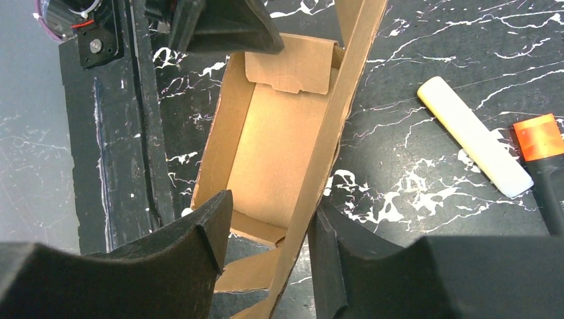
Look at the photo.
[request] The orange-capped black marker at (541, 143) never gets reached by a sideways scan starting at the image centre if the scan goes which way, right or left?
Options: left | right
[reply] left
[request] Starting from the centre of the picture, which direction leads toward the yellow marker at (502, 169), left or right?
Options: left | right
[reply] right
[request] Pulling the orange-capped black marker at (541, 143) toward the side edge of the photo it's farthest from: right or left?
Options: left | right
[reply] left
